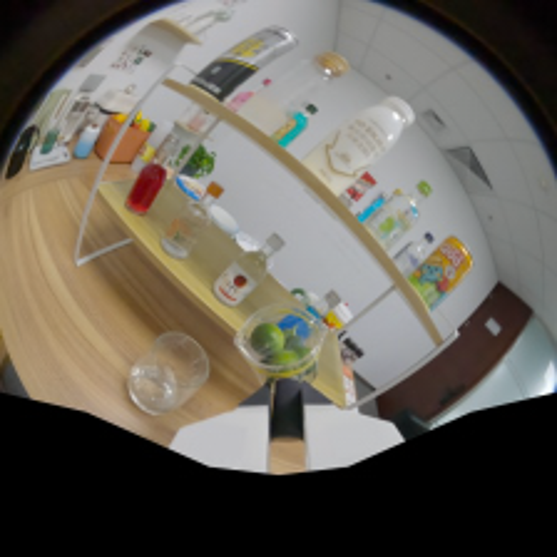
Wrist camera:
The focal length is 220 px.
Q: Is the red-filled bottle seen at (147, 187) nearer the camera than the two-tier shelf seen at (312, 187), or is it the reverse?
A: The two-tier shelf is the nearer one.
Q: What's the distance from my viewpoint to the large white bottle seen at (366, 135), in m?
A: 0.155 m or so.
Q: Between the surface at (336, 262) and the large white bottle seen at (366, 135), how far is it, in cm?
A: It's about 197.1 cm.
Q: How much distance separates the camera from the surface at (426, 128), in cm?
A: That's 133.1 cm.
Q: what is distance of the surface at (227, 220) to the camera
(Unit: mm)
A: 657 mm or so.
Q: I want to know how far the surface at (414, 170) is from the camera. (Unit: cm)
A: The surface at (414, 170) sits about 159.8 cm away.
